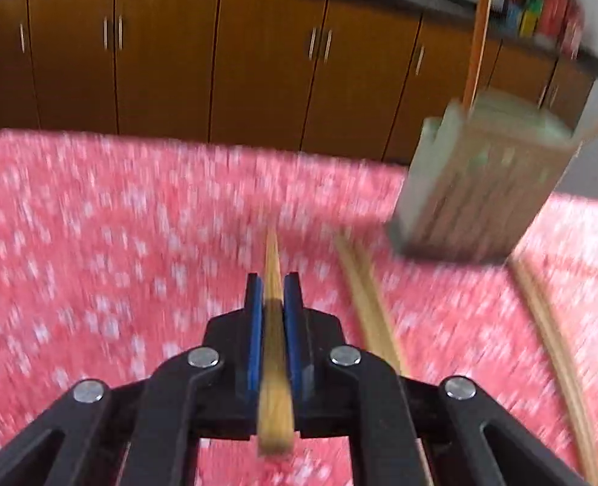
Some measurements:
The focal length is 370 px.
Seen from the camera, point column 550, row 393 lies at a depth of 22.9 centimetres.
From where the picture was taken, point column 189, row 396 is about 6.7 centimetres away.
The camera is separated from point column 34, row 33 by 94.9 centimetres.
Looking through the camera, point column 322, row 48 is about 119.8 centimetres away.
